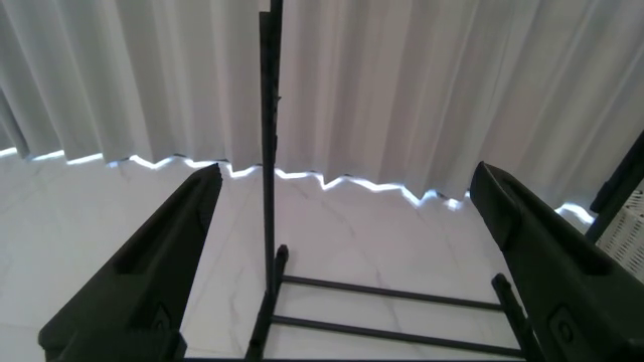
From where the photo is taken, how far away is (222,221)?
48.06 inches

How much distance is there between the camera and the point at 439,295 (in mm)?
1021

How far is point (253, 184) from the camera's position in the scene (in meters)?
1.437

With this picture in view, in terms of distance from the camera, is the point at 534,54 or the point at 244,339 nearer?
the point at 244,339

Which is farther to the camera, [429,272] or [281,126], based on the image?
[281,126]

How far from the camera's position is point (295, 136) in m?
1.423

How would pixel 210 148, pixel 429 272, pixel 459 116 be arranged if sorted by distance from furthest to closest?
pixel 210 148 > pixel 459 116 > pixel 429 272

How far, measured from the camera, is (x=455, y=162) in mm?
1383

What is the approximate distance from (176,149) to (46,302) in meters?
0.797

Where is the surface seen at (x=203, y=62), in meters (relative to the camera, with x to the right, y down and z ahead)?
(-0.463, -0.479, 1.285)

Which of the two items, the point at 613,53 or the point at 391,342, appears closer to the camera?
the point at 391,342

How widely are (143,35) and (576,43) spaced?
1.568 m

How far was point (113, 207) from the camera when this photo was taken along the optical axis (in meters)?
1.233

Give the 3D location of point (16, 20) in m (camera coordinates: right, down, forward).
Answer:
(-1.108, -0.595, 1.181)

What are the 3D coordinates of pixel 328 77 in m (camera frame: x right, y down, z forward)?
(0.030, -0.411, 1.268)

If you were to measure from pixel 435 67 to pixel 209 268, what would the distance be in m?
1.061

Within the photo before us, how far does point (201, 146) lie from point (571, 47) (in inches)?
58.84

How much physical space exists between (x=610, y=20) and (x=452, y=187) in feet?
2.522

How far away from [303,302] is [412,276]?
378 millimetres

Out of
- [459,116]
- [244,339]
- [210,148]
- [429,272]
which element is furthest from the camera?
[210,148]

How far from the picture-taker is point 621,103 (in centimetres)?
123.5

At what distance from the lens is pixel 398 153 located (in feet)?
4.720

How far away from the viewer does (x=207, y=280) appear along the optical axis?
1000mm
